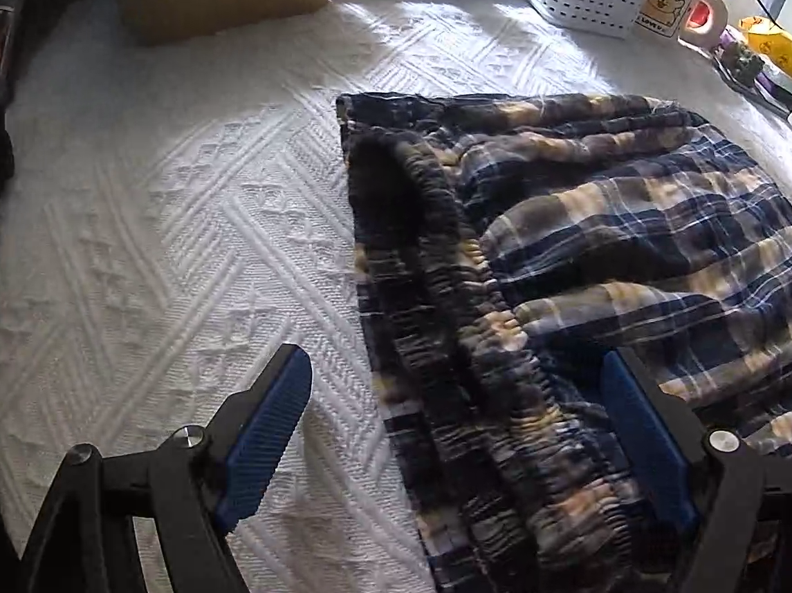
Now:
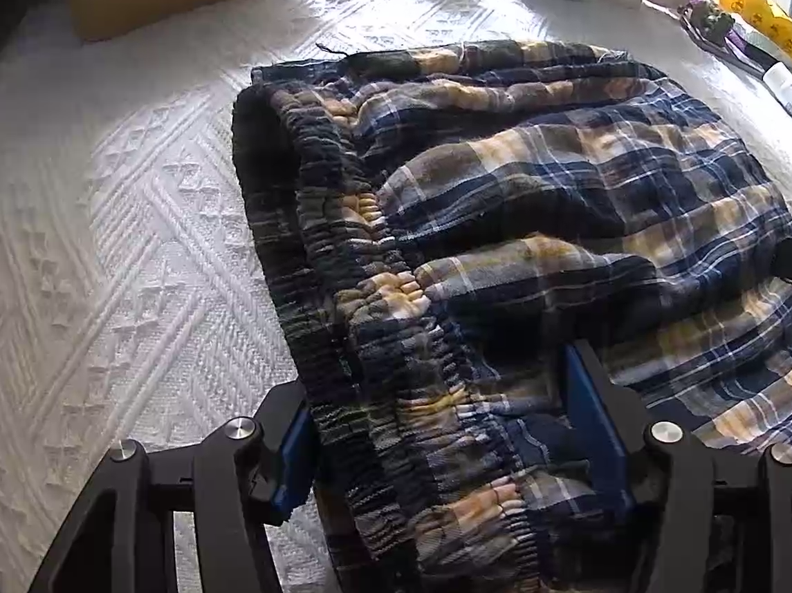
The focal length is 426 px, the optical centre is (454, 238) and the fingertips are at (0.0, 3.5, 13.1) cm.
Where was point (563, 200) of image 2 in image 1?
[636, 247]
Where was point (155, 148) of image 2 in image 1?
[232, 165]
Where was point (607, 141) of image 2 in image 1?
[669, 189]
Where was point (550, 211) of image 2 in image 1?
[624, 258]
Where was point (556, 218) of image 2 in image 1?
[629, 264]
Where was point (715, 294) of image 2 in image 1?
[772, 323]
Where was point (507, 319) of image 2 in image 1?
[591, 352]
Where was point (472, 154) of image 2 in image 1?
[560, 206]
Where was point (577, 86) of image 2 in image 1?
[637, 136]
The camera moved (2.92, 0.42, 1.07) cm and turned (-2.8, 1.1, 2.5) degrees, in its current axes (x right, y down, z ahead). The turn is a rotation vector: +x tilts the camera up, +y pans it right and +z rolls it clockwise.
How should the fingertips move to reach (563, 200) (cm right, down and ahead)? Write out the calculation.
Match in image 1: (636, 247)
Lens distortion: too large to triangulate
Estimated depth ~ 11.9 cm
Right of the camera = (x - centre x) * depth / focal length = (563 - 454) * 11.9 / 426 = 3.0 cm
Down from the camera = (y - centre y) * depth / focal length = (200 - 238) * 11.9 / 426 = -1.1 cm
From the fingertips = (right, down, depth) - fingertips = (3.0, -1.1, 11.9) - (0.0, 3.5, 13.1) = (3.0, -4.6, -1.2) cm
Between the fingers? no
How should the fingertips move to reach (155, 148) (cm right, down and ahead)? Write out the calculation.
Match in image 1: (232, 165)
Lens distortion: too large to triangulate
Estimated depth ~ 14.6 cm
Right of the camera ~ -12.7 cm
Down from the camera ~ -3.8 cm
From the fingertips = (right, down, depth) - fingertips = (-12.7, -3.8, 14.6) - (0.0, 3.5, 13.1) = (-12.7, -7.3, 1.5) cm
Between the fingers? no
